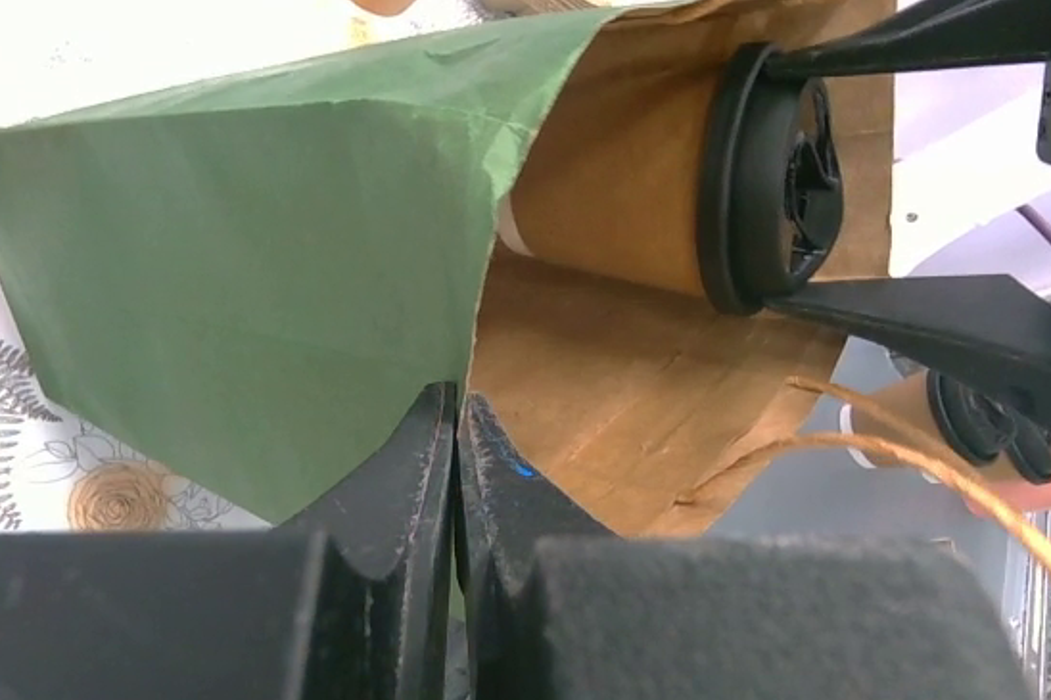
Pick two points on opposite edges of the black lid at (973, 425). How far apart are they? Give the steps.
Physical size ≈ 7.7 cm
Opposite edges: (929, 396), (1006, 447)
Apparent size = √((1006 - 929)² + (447 - 396)²) = 92 px
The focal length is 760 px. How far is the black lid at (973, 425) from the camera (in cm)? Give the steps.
Depth = focal length × physical size / apparent size = 760 × 7.7 / 92 = 63.6 cm
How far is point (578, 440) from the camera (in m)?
0.242
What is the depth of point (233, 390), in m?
0.195
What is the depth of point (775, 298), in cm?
24.0
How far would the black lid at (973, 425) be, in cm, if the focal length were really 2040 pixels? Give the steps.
Depth = focal length × physical size / apparent size = 2040 × 7.7 / 92 = 170.7 cm
